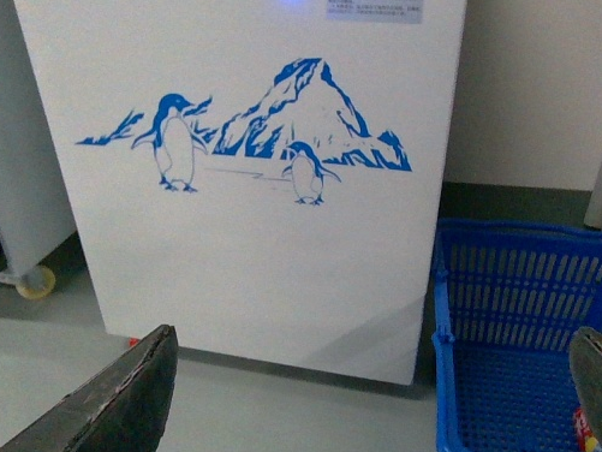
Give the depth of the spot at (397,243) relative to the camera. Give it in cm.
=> about 60.2cm
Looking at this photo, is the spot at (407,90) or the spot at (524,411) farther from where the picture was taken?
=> the spot at (524,411)
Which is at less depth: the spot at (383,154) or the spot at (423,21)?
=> the spot at (423,21)
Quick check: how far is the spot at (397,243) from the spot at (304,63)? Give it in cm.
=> about 24.4cm
